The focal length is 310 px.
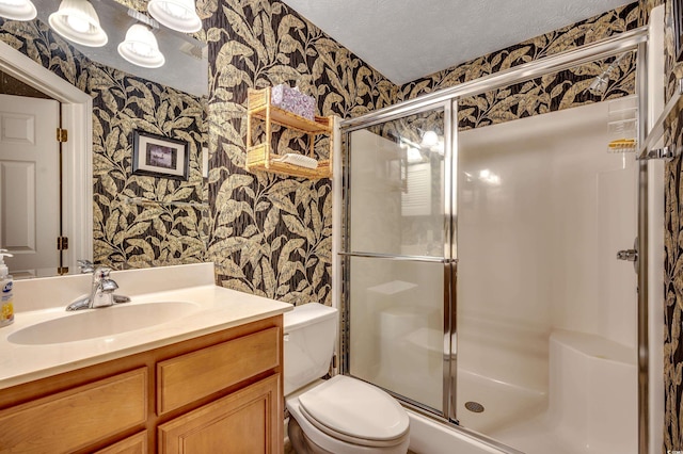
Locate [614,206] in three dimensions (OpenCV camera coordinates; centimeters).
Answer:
(164, -13, 187)

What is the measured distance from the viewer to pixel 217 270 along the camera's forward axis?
4.91 ft

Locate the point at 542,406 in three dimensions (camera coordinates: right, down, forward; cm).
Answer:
(127, 113, 196)

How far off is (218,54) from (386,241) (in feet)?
4.48

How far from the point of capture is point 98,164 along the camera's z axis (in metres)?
1.19

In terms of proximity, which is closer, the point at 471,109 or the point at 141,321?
the point at 141,321

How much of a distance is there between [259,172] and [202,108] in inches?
15.4

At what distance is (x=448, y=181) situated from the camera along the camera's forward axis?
5.33 feet

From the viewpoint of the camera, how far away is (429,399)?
175cm

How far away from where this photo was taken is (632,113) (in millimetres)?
1645

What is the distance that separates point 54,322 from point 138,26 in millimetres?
1173

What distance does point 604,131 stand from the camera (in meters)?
1.87

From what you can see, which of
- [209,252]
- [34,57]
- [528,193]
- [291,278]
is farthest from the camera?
[528,193]

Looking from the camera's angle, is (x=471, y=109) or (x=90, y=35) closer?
(x=90, y=35)

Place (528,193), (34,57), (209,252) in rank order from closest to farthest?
(34,57), (209,252), (528,193)

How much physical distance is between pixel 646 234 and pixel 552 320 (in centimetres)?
118

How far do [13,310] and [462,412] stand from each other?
218 centimetres

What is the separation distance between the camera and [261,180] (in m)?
1.64

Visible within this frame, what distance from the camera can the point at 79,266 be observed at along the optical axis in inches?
45.1

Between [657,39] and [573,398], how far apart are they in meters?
1.72

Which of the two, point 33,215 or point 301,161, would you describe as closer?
point 33,215

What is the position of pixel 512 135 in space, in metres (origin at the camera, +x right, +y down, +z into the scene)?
(1.22, -0.65, 2.21)

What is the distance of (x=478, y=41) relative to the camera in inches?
81.7
